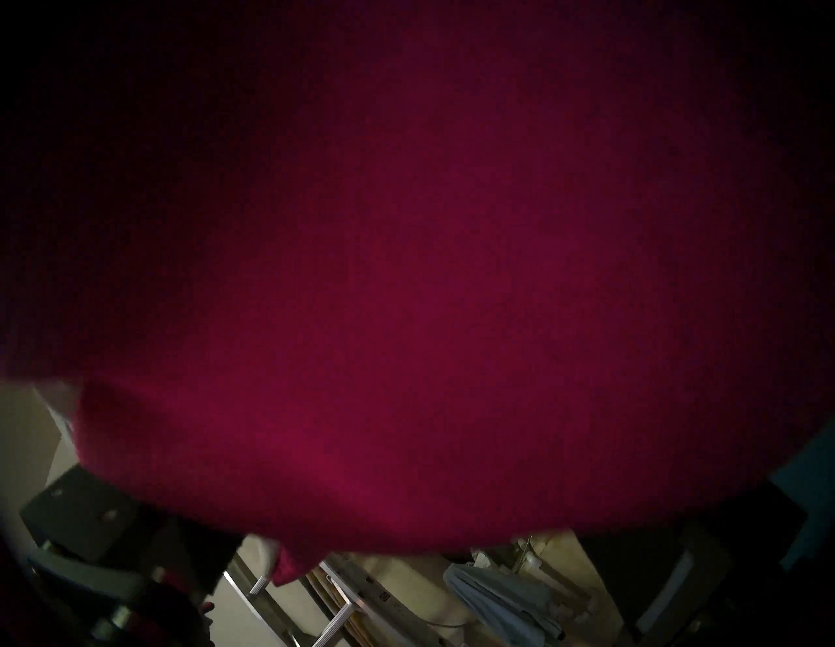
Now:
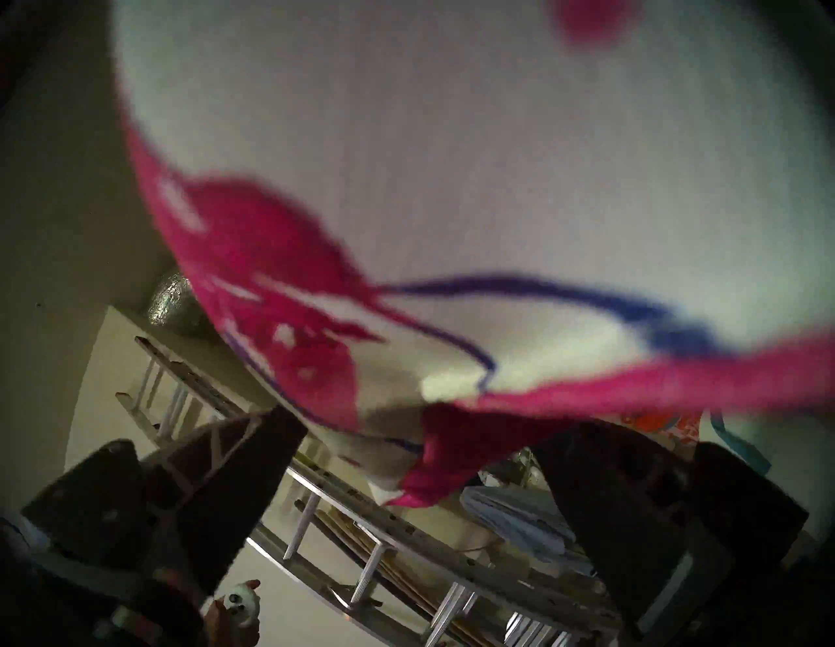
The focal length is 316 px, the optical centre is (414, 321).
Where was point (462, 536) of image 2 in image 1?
[440, 610]
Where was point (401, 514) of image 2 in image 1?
[377, 577]
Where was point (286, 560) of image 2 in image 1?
[253, 595]
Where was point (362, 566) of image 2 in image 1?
[329, 619]
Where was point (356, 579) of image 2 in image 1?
[321, 630]
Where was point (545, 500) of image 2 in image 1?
[535, 590]
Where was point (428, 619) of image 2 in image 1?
out of view
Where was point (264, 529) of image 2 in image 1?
[237, 558]
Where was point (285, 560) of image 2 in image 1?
[251, 595]
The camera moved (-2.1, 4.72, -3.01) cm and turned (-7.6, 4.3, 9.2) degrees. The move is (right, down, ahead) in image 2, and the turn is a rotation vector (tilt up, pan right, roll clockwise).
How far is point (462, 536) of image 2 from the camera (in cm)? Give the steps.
Same point in image 1: (440, 610)
Lens distortion: too large to triangulate
Depth by eye ≈ 124.9 cm
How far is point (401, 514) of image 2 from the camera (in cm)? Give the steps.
Same point in image 1: (377, 577)
Lens distortion: too large to triangulate
Depth by eye ≈ 130.1 cm
